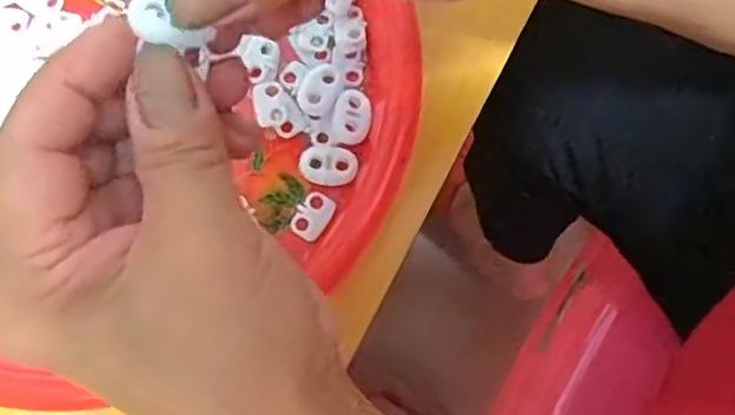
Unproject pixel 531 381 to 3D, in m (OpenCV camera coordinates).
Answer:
(0.106, 0.112, 0.459)

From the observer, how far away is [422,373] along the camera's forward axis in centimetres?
69.5

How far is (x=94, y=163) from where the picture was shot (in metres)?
0.189

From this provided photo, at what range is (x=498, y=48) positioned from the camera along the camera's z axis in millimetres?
299

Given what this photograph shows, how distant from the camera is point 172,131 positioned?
17.5cm

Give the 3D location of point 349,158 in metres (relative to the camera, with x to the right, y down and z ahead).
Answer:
(-0.007, -0.019, 0.279)

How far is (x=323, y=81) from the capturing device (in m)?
0.283

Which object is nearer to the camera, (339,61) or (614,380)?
(339,61)

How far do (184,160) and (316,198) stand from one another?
0.109m

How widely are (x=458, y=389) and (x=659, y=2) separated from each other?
0.514 meters

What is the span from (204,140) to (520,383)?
13.56 inches

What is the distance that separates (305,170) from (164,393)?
130mm

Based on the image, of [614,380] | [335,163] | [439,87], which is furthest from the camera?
[614,380]

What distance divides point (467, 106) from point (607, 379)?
21.6cm

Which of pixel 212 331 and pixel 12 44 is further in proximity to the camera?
pixel 12 44

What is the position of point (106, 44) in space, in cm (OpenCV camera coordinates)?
(-6.4, -4.0, 17.3)

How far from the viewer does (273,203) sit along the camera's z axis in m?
0.277

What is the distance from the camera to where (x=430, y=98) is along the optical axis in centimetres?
31.1

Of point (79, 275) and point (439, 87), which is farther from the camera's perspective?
point (439, 87)

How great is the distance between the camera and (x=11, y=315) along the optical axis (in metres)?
0.162

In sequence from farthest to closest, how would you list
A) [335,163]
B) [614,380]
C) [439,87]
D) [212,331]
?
1. [614,380]
2. [439,87]
3. [335,163]
4. [212,331]

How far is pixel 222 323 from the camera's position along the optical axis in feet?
0.524

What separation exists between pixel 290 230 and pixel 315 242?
1.1 centimetres
